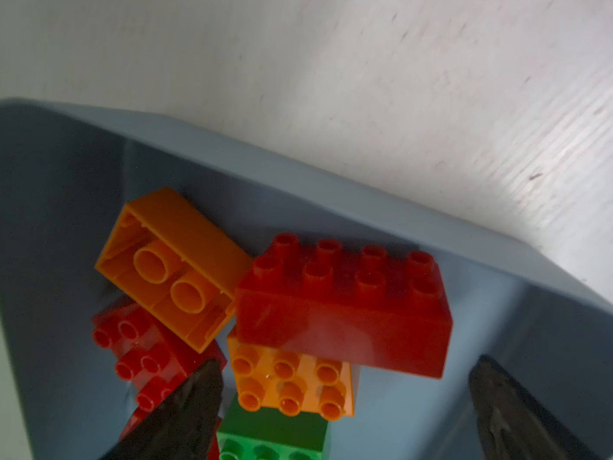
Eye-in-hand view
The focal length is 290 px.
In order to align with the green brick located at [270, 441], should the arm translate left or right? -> Aligning the TCP with the green brick located at [270, 441] requires a shift to the left.
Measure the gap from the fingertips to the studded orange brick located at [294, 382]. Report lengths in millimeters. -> The studded orange brick located at [294, 382] lies roughly 30 millimeters from the fingertips.
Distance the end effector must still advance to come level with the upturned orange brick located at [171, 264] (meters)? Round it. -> The axial distance from the jaws to the upturned orange brick located at [171, 264] is 0.02 meters.
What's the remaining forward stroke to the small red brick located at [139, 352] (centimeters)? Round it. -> Measured along the approach axis, the fingertips are short of the small red brick located at [139, 352] by 2 centimeters.
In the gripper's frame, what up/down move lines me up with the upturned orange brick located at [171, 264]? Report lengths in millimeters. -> The TCP, moving up or down in the gripper's own frame to center on the upturned orange brick located at [171, 264], needs to go 25 millimeters up.
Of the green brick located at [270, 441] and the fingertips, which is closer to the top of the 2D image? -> The fingertips are closer to the top edge than the green brick located at [270, 441].
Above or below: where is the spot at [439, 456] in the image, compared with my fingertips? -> In the image, the spot at [439, 456] is below the fingertips.
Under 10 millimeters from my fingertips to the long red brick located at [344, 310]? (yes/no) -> no
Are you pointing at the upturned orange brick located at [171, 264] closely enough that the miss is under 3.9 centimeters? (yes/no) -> no
